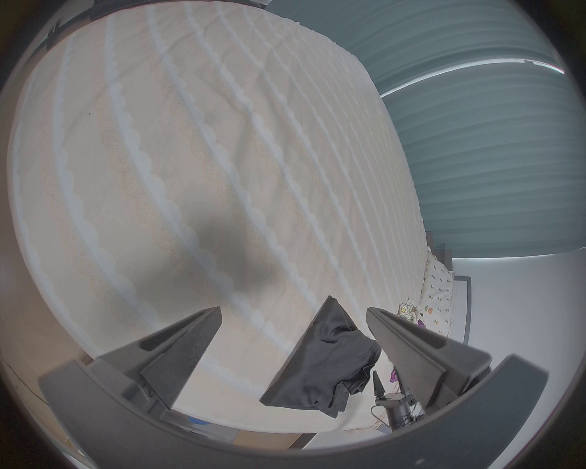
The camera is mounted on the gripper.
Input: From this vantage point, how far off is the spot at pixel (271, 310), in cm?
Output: Around 18.5 centimeters.
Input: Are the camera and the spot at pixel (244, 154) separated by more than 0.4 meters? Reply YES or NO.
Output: NO
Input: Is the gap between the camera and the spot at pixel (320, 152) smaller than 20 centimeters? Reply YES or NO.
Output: NO
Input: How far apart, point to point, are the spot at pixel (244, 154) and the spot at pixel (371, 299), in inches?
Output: I get 16.6 inches.
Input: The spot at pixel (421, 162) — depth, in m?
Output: Approximately 1.064 meters.
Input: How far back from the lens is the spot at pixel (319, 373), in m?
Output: Maybe 0.211 meters.
